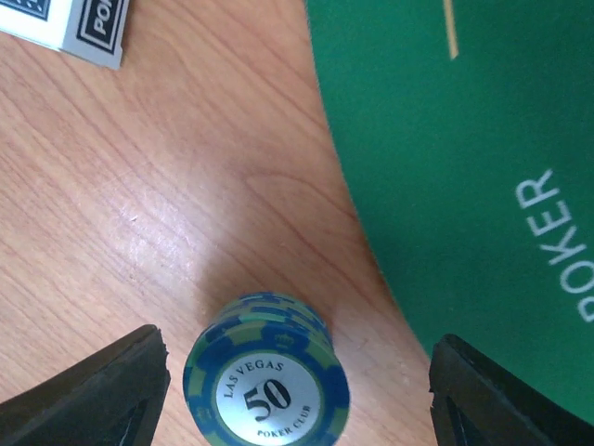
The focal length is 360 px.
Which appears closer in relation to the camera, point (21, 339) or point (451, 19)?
point (451, 19)

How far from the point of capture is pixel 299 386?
8.7 cm

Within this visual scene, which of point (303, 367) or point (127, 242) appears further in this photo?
point (127, 242)

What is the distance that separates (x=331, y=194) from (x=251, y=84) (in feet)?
0.12

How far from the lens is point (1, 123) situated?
0.11m

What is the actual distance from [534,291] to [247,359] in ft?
0.27

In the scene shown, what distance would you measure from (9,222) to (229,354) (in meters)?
0.08

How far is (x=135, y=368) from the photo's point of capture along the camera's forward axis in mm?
80

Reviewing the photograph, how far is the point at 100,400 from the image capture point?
6.7cm

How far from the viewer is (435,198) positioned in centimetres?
10.1

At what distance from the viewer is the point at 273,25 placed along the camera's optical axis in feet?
0.32

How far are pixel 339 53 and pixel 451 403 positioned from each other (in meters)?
0.09

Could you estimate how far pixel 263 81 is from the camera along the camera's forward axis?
100 mm

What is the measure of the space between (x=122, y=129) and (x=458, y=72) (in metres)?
0.09

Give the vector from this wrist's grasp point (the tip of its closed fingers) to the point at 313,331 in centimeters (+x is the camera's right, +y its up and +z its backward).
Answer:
(0.3, 0.6, 0.3)

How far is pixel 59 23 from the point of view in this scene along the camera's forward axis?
8.2cm

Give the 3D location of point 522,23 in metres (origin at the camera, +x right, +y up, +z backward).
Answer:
(0.057, 0.051, -0.092)

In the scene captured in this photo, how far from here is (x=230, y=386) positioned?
0.09 metres

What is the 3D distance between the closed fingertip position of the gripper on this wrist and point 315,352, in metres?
0.01

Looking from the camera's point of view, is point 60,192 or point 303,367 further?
point 60,192

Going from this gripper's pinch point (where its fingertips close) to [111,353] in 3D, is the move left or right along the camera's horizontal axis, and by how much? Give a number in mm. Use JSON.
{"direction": "left", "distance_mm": 39}

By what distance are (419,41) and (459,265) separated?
0.204ft

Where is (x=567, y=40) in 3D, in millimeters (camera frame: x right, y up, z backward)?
(69, 46, -92)

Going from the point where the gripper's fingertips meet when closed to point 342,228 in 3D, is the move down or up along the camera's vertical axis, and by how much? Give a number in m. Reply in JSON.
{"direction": "up", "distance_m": 0.032}

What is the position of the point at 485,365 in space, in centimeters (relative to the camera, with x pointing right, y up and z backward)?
(3.8, -2.9, -7.3)
